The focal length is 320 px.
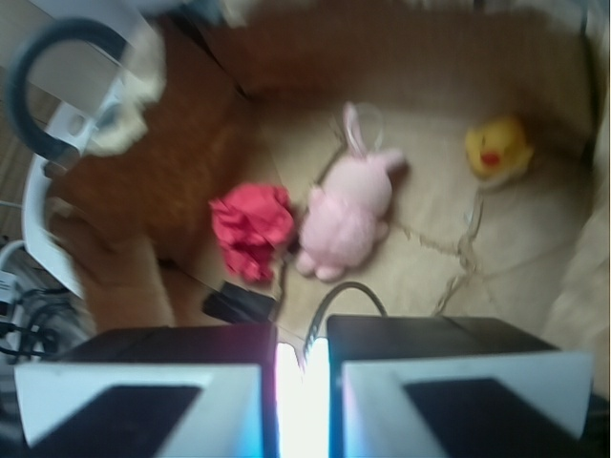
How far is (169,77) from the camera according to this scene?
0.631 ft

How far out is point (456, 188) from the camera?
7.38 inches

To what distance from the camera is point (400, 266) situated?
19.4cm

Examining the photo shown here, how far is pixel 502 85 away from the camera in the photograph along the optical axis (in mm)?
162

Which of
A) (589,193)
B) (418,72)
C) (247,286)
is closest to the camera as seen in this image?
(589,193)

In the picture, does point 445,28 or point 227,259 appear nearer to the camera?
point 445,28

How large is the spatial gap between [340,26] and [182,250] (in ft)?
0.635

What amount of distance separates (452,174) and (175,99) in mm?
184

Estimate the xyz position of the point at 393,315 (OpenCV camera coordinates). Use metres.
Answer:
(0.063, 0.050, 0.190)

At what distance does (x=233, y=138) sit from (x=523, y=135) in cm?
20.2

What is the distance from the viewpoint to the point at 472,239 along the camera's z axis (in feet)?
0.584

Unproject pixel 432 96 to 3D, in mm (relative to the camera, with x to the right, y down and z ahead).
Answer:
(89, -86, 192)

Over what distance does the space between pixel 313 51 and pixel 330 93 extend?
0.034 m

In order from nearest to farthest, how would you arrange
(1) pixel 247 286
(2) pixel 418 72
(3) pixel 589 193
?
(3) pixel 589 193, (2) pixel 418 72, (1) pixel 247 286

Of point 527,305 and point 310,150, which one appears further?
point 310,150

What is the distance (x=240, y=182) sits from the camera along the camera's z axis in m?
0.251

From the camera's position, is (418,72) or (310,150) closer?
(418,72)

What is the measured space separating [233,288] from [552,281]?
194mm

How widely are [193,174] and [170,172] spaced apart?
0.83 inches

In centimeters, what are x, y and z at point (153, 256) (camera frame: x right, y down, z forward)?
(-8.3, 1.3, 18.8)

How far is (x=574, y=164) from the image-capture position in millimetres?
156

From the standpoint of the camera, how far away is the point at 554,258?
0.157 metres

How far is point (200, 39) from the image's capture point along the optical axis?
18.9cm
